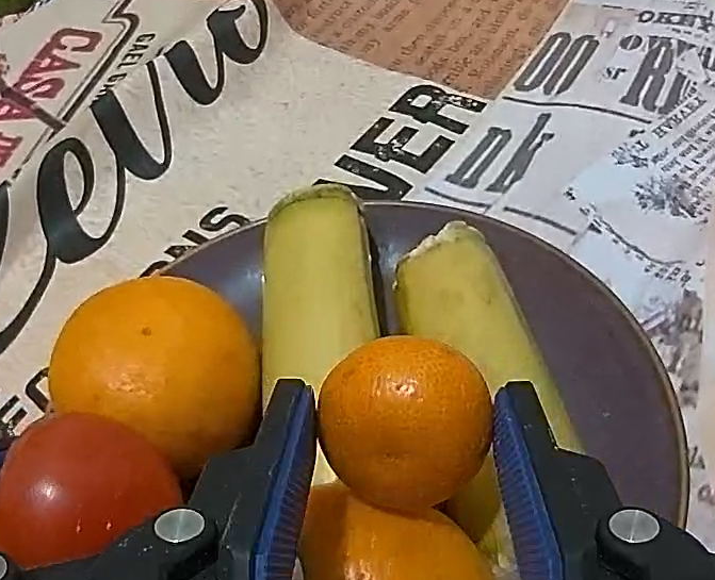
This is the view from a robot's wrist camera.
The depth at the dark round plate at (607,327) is 19.1 cm.
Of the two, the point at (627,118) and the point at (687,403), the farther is the point at (627,118).
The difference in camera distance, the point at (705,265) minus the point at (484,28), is -12.5 cm.
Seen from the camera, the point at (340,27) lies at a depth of 35.3 cm.
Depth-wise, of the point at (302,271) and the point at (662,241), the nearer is the point at (302,271).
